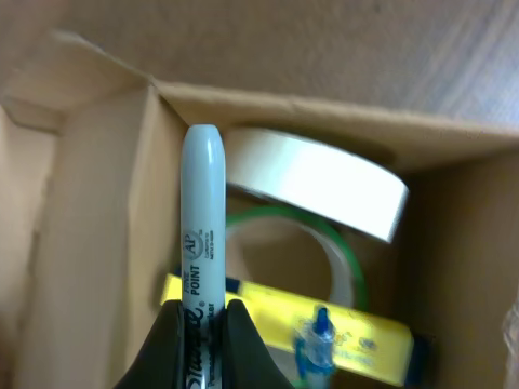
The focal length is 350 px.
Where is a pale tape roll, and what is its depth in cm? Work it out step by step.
Position in the image: (287, 168)
Endpoints: (300, 207), (323, 144)
Size in the image = √((323 - 300)² + (207 - 144)²) = 67 px
Real size ≈ 2.6 cm
Distance from the camera = focal length · real size / size in the image = 350 · 2.6 / 67 = 13.6 cm
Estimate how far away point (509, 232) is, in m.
0.120
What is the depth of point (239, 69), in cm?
23.2
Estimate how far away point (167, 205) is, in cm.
17.2
